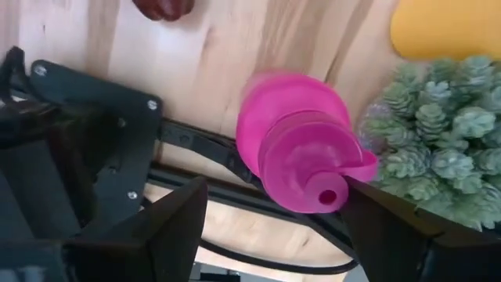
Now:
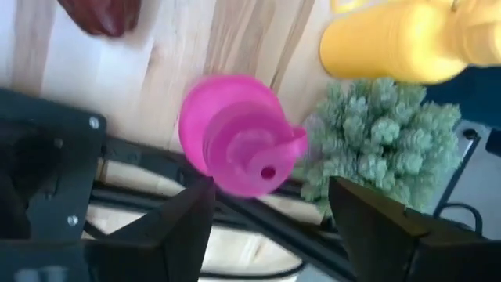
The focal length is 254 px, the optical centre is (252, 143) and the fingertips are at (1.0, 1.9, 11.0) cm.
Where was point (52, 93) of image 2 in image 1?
[116, 75]
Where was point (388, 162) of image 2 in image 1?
[474, 160]
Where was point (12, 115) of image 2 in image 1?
[84, 95]
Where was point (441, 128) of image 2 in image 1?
out of view
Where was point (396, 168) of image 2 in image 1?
[485, 167]
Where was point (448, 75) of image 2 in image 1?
out of view
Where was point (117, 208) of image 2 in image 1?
[170, 187]
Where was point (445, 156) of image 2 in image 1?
out of view
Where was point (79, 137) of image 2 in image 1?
[138, 118]
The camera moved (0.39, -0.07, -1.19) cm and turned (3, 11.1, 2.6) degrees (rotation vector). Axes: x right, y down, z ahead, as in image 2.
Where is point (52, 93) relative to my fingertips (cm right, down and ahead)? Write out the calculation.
Match in image 1: (116, 75)
Lens distortion: small
With the camera's turn undone = (116, 75) rotated by (-3, -11.1, -2.6) degrees = (44, 89)
Disparity in x = 44 - 52 = -8 px, too small to triangulate
Estimated depth ≈ 24.4 cm
Right of the camera ≈ -19.5 cm
Down from the camera ≈ -4.8 cm
Offset = (right, down, depth) - fingertips = (-19.5, -4.8, 24.4) - (1.0, 1.9, 11.0) = (-20.5, -6.7, 13.4) cm
Would the fingertips close on that exact spot? no
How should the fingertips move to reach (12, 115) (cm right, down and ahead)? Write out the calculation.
Match in image 1: (84, 95)
Lens distortion: small, but the point shifts too little to triangulate reliably
Estimated depth ≈ 22.0 cm
Right of the camera ≈ -21.1 cm
Down from the camera ≈ -2.4 cm
Offset = (right, down, depth) - fingertips = (-21.1, -2.4, 22.0) - (1.0, 1.9, 11.0) = (-22.1, -4.3, 11.0) cm
Would the fingertips close on that exact spot? no
